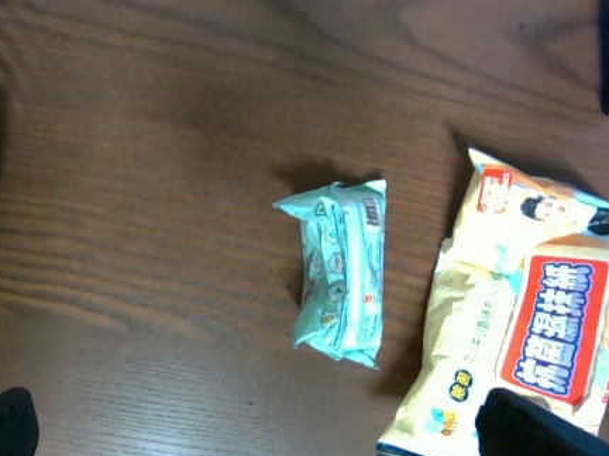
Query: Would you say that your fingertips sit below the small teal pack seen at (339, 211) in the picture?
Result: Yes.
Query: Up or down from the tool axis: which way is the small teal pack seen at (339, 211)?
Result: Down.
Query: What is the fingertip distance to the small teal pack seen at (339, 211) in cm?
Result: 20.2 centimetres.
